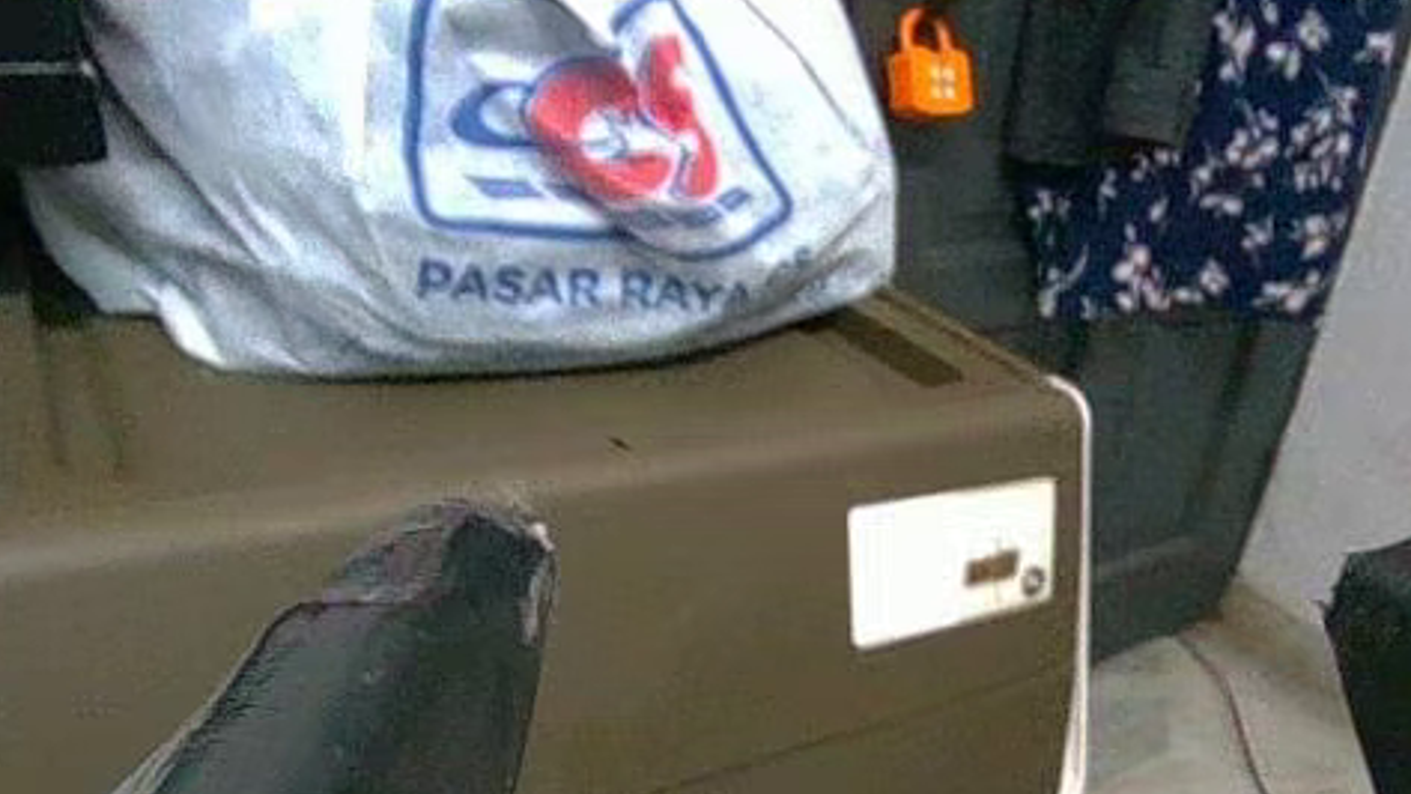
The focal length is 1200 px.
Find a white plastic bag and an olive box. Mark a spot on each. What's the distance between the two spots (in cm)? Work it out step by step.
White plastic bag: at (463, 94), depth ~ 41.9 cm
Olive box: at (684, 619), depth ~ 39.5 cm
Difference across the image ~ 19.9 cm
Depth difference = 41.9 - 39.5 = 2.4 cm
Total distance = sqrt(difference across the image**2 + depth difference**2) = sqrt(19.9**2 + 2.4**2) = 20.0 cm
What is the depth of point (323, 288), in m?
0.417
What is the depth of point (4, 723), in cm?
29.6
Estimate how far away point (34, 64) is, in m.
0.366
